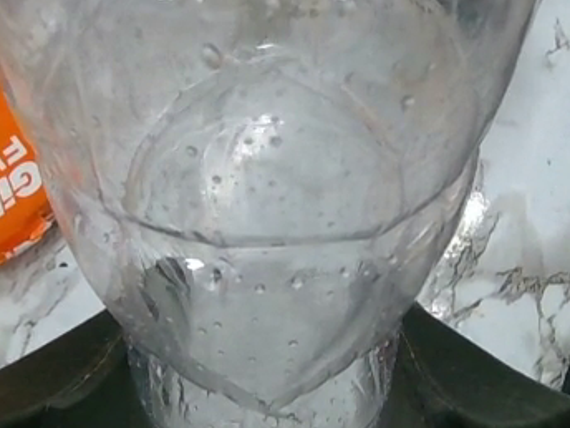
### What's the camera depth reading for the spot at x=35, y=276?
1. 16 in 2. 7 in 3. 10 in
3. 10 in

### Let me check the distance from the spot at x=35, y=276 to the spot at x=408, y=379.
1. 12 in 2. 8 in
2. 8 in

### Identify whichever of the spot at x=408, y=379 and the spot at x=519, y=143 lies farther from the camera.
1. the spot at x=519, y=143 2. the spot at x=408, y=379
1. the spot at x=519, y=143

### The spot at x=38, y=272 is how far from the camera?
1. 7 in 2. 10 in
2. 10 in

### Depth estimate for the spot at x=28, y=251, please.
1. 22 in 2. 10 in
2. 10 in

